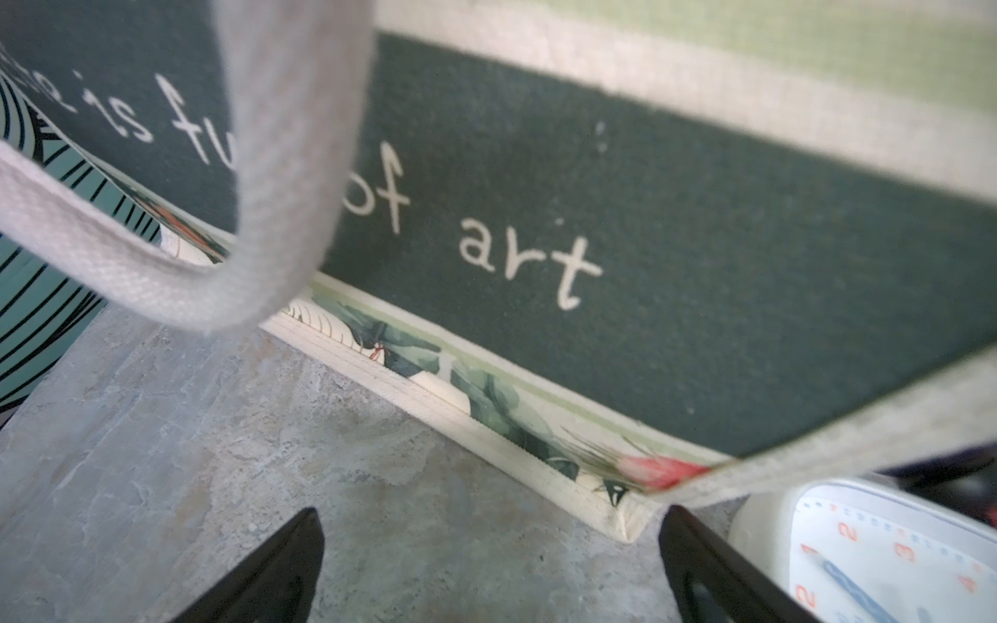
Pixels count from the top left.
How far in the gripper's pointing direction does the pale twin-bell alarm clock lie beyond the fingertips, in millimetres?
Answer: Approx. 11mm.
how much left or right till im lined up with the pale twin-bell alarm clock
[millimetres]
Answer: 130mm to the right.
In the robot's wrist image, does the tool tip move up or down to aim at the pale twin-bell alarm clock?
Answer: Down.
